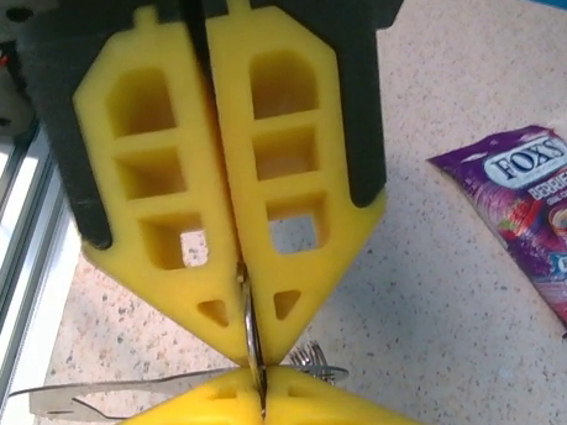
The straight-line distance between the gripper tips and the purple candy packet is 0.351 metres.
